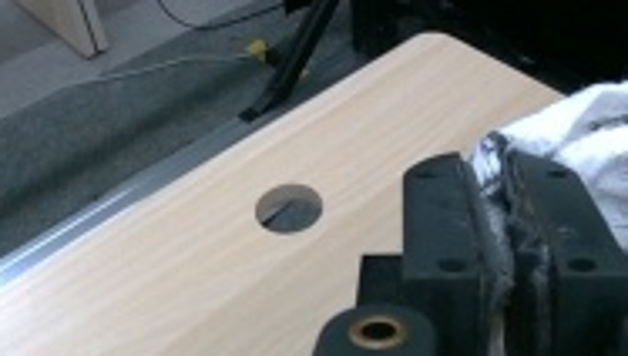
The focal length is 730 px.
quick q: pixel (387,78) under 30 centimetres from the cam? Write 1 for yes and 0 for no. 0
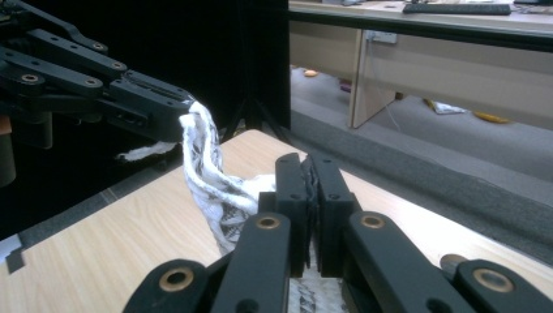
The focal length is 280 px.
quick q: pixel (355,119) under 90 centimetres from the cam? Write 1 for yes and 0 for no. 0
